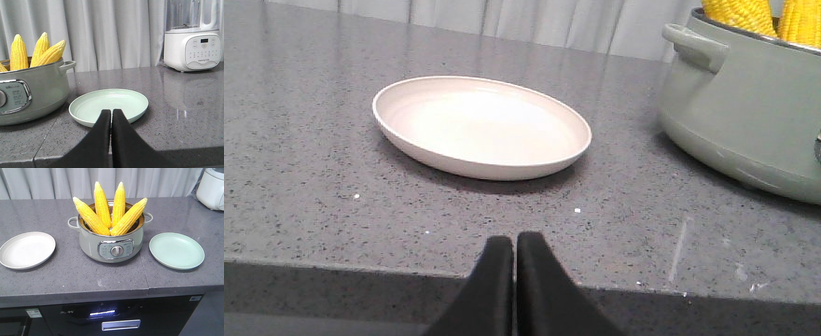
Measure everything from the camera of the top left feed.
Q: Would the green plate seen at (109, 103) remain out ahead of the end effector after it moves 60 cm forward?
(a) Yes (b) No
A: b
